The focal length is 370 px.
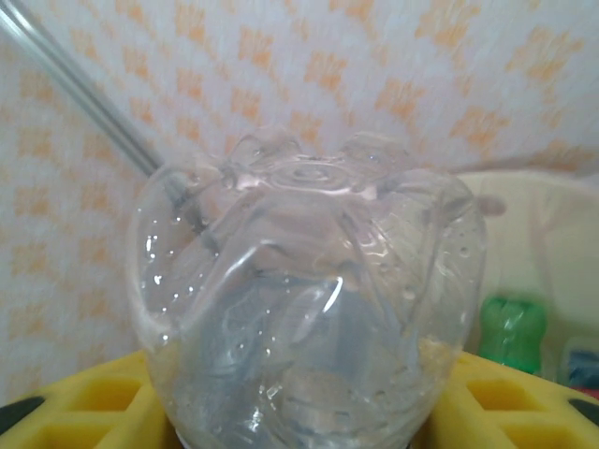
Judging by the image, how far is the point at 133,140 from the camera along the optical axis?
68.3cm

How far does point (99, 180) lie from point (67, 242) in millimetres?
123

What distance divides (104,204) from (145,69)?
0.837ft

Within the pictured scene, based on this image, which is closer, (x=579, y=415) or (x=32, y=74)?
(x=579, y=415)

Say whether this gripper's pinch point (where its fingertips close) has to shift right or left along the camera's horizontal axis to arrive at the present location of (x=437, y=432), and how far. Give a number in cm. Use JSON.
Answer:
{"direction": "right", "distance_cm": 2.4}

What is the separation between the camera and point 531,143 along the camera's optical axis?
1.311 ft

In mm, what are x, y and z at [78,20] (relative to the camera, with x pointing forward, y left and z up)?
(534, 332, 297)

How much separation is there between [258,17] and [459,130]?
10.50 inches

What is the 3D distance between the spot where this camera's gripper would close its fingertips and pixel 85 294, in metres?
0.655

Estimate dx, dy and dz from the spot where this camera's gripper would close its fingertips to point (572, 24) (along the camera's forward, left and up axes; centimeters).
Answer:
(21.7, -22.9, 20.3)

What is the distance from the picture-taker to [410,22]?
360mm

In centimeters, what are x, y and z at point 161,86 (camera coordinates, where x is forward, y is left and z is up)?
(56.8, 22.1, 21.1)

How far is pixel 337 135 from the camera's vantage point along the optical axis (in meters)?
0.502

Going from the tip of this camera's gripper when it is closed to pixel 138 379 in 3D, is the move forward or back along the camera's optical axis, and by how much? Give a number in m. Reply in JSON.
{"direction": "back", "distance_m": 0.023}

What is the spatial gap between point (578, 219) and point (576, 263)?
56 mm

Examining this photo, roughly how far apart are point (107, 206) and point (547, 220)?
2.186 feet

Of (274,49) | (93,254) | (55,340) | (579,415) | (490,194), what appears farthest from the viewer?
(93,254)

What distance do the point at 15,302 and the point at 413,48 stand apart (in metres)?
0.649

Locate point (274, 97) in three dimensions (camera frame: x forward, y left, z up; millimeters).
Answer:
(497, 39, 169)

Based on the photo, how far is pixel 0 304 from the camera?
1.752ft

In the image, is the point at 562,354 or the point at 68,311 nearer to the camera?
the point at 562,354

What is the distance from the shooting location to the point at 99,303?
2.100 feet

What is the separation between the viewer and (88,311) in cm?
62.5

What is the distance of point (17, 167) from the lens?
22.09 inches

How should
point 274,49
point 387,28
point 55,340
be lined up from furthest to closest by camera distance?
point 55,340 → point 274,49 → point 387,28

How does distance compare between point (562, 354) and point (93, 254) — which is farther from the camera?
point (93, 254)

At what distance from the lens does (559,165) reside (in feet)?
1.324
